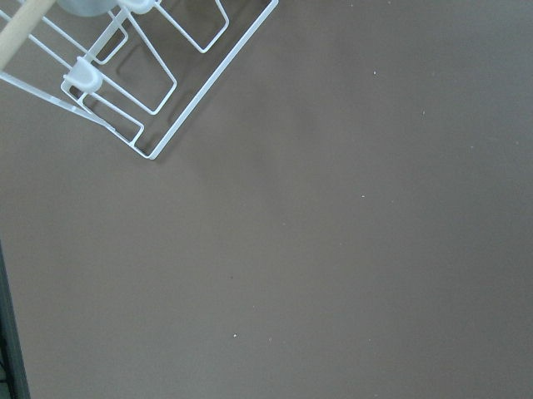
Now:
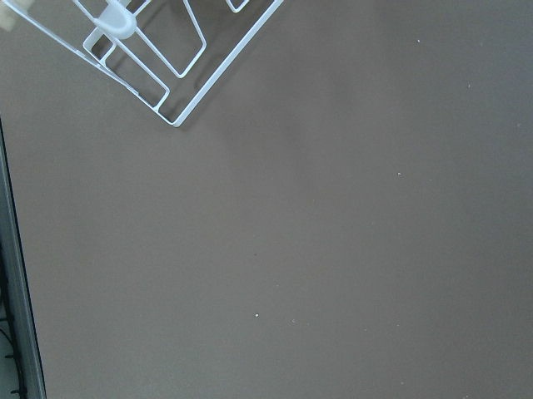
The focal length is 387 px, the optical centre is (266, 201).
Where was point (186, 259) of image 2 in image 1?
[166, 285]
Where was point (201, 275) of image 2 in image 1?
[181, 300]
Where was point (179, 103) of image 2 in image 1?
[154, 137]
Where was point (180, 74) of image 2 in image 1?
[153, 111]
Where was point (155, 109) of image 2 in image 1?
[131, 144]
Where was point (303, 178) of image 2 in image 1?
[273, 204]
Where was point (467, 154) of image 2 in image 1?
[425, 176]
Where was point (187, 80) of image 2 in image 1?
[161, 115]
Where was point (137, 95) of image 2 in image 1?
[114, 131]
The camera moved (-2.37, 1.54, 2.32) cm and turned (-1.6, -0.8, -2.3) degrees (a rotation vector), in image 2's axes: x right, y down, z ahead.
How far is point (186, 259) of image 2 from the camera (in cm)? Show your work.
Same point in image 1: (166, 285)
Lens distortion: small
Without the rotation = (166, 285) rotated by (1.6, 0.8, 2.3) degrees = (169, 270)
Shift in x = 169 - 186 = -17 px
Pixels from centre = 169 - 266 = -97 px
Depth = (focal length * move right - pixels from centre * move ahead) / shift = (387 * (-2.37) - (-97) * 2.32) / (-17) = (-917.19 - (-225.04)) / (-17) = -692.15 / (-17) = 40.7 cm
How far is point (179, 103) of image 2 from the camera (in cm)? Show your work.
Same point in image 1: (154, 137)
Lens distortion: small
Without the rotation = (154, 137) rotated by (1.6, 0.8, 2.3) degrees = (162, 122)
Shift in y = 122 - 103 = 19 px
Pixels from centre = 122 - 201 = -79 px
Depth = (focal length * move down - pixels from centre * move ahead) / shift = (387 * 1.54 - (-79) * 2.32) / 19 = (595.98 - (-183.28)) / 19 = 779.26 / 19 = 41.0 cm
